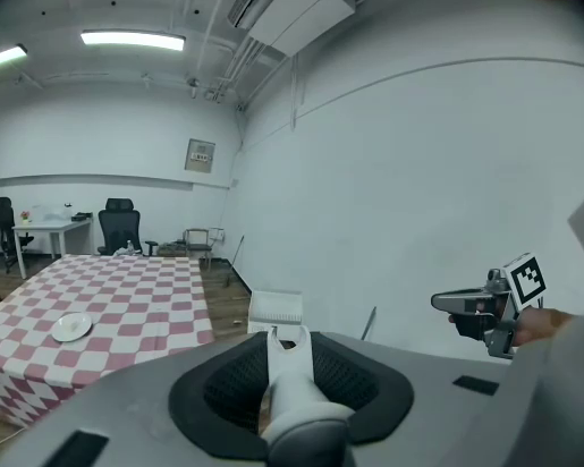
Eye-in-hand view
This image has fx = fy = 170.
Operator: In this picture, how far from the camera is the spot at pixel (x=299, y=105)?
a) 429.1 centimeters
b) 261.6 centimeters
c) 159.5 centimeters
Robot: c
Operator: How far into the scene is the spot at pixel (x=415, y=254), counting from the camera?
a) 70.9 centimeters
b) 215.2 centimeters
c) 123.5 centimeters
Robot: a
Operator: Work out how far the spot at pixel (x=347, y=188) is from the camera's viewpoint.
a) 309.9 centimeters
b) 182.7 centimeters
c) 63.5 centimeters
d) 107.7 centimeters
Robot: d
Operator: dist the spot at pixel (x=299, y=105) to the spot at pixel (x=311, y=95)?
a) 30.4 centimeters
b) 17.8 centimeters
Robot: b
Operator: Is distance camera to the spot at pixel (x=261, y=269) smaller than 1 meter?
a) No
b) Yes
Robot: a
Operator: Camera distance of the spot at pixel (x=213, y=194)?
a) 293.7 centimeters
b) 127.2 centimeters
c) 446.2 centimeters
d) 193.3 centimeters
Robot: a
